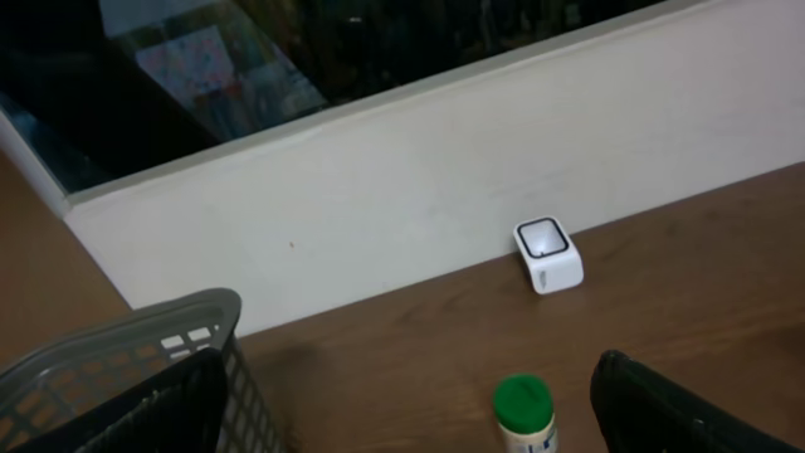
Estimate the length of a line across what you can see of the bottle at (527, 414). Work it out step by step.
Physical span ≈ 6.0 cm
Edge pixels: (497, 418), (552, 411)
Span in the image = √((552 - 497)² + (418 - 411)²) = 55 px
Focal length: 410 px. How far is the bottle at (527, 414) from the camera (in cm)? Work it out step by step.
Depth = focal length × physical span / span in the image = 410 × 6.0 / 55 = 44.7 cm
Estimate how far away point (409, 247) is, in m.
0.80
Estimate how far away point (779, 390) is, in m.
0.47
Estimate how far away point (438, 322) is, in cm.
72.4
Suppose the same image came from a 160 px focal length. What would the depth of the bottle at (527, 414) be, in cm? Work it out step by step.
Depth = focal length × physical span / span in the image = 160 × 6.0 / 55 = 17.5 cm
